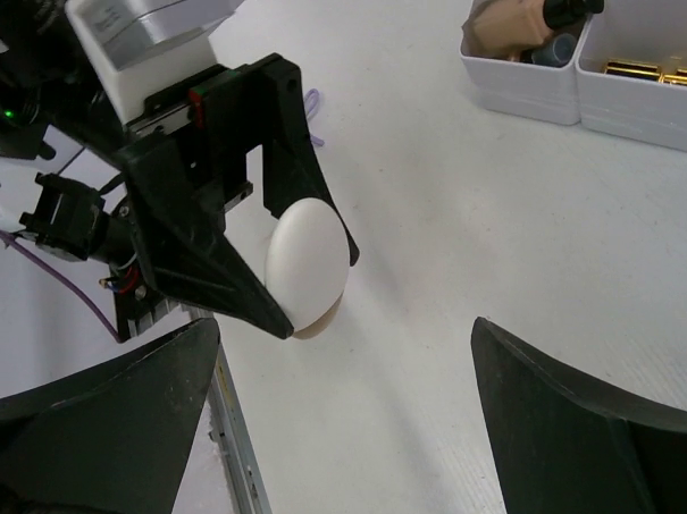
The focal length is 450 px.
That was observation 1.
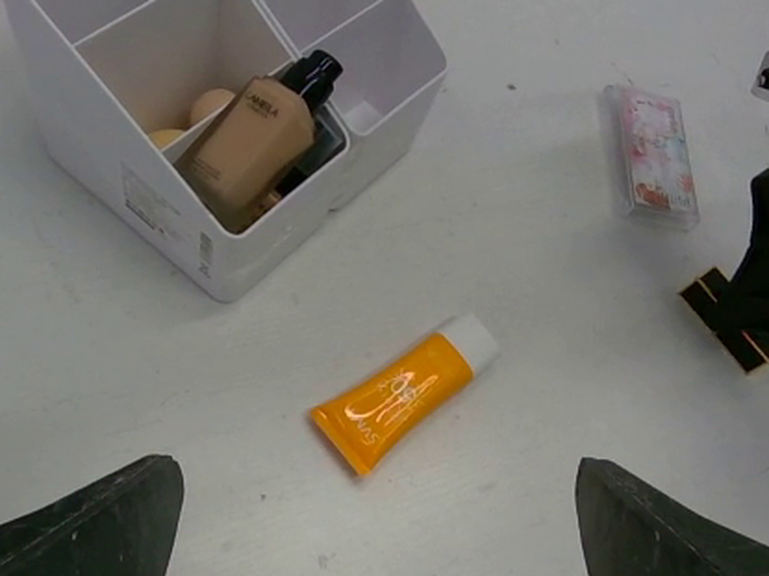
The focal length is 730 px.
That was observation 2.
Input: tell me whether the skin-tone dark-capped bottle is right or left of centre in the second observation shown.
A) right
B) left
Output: B
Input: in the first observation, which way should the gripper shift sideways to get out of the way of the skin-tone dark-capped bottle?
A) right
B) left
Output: B
